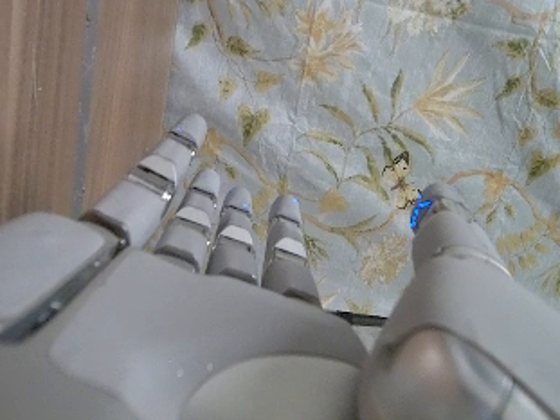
Hey, which is nearer the camera, the surface at (x=407, y=54) or the surface at (x=544, y=193)? -> surface at (x=407, y=54)
Work out how far the surface at (x=337, y=98) is from the camera's viewpoint. Use centimetres. A rough figure will do. Number only. -> 55
Quick sanity check: the surface at (x=465, y=107) more than 40 cm out from the camera? Write 1 for yes and 0 for no. -> 1
Tell me whether the surface at (x=382, y=238) is closer to the camera than the surface at (x=49, y=155). Write 1 for yes and 0 for no. -> 0
Where along the depth axis is the surface at (x=35, y=170), counting from the camera, in centimetres? A rough figure will do. Number only. -> 23
I need the actual distance from the surface at (x=49, y=155) to the surface at (x=544, y=193), not the on-screen one. Use centimetres. A rough figure will do. Number only. -> 67
